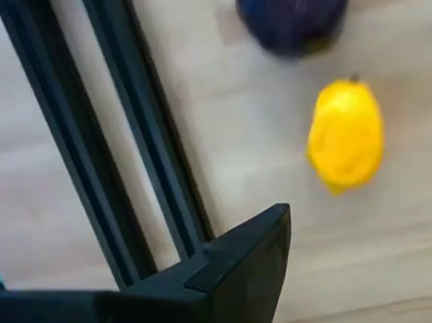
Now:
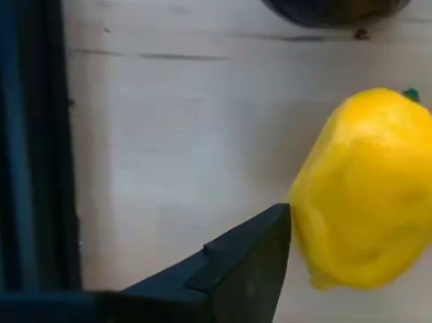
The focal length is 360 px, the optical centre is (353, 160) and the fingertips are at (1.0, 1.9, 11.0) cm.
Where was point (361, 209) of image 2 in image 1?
[342, 146]
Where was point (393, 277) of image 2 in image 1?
[372, 177]
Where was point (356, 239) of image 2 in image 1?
[345, 162]
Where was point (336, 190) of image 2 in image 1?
[324, 139]
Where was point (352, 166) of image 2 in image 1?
[331, 127]
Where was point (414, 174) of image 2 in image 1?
[361, 122]
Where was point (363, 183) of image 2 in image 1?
[336, 132]
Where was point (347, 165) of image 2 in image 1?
[328, 127]
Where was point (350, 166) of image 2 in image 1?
[330, 128]
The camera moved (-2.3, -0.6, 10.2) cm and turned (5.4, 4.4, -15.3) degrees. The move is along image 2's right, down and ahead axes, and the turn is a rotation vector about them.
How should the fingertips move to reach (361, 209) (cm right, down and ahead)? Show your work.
Same point in image 1: (342, 146)
Lens distortion: small
Corrected for the turn = (342, 146) rotated by (-5.4, -4.4, 15.3) degrees = (314, 173)
Parallax in x = 314 − 361 = -47 px
Pixels from centre = 314 − 353 = -39 px
Depth = (focal length × move right − pixels from centre × move ahead) ÷ parallax = (360 × (-2.3) − (-39) × 10.2) ÷ (-47) = (-828 − (-397.8)) ÷ (-47) = -430.2 ÷ (-47) = 9.2 cm
Right of the camera = (x − centre x) × depth ÷ focal length = (361 − 353) × 9.2 ÷ 360 = 0.2 cm
Down from the camera = (y − centre y) × depth ÷ focal length = (209 − 160) × 9.2 ÷ 360 = 1.3 cm
Offset = (right, down, depth) − fingertips = (0.2, 1.3, 9.2) − (1.0, 1.9, 11.0) = (-0.8, -0.6, -1.8) cm
Between the fingers? maybe
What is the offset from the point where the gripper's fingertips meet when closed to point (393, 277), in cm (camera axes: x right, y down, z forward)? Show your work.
Same point in image 1: (372, 177)
Lens distortion: small
Corrected for the turn = (372, 177) rotated by (-5.4, -4.4, 15.3) degrees = (335, 212)
Parallax in y = 212 − 277 = -65 px
Pixels from centre = 212 − 160 = 52 px
Depth = (focal length × move down − pixels from centre × move ahead) ÷ parallax = (360 × (-0.6) − 52 × 10.2) ÷ (-65) = (-216 − 530.4) ÷ (-65) = -746.4 ÷ (-65) = 11.5 cm
Right of the camera = (x − centre x) × depth ÷ focal length = (393 − 353) × 11.5 ÷ 360 = 1.3 cm
Down from the camera = (y − centre y) × depth ÷ focal length = (277 − 160) × 11.5 ÷ 360 = 3.7 cm
Offset = (right, down, depth) − fingertips = (1.3, 3.7, 11.5) − (1.0, 1.9, 11.0) = (0.3, 1.8, 0.5) cm
Between the fingers? no
